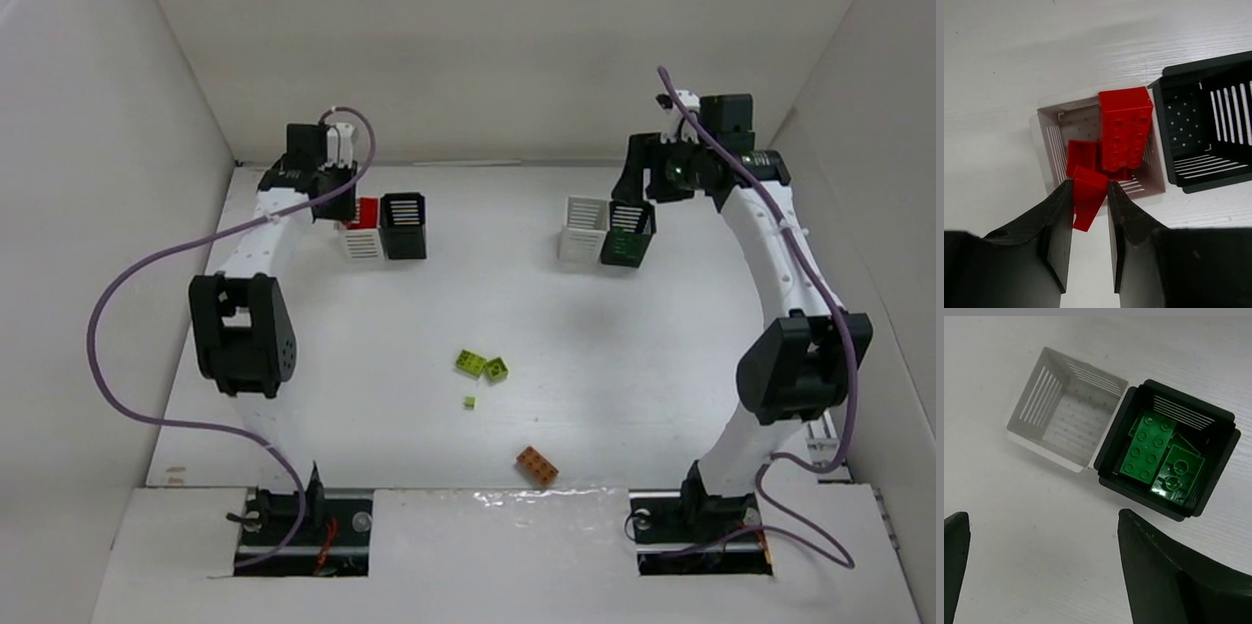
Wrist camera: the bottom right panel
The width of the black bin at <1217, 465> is 0.085 meters.
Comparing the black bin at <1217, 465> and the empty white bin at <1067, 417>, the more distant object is the empty white bin.
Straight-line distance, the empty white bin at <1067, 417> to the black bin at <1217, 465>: 0.176 meters.
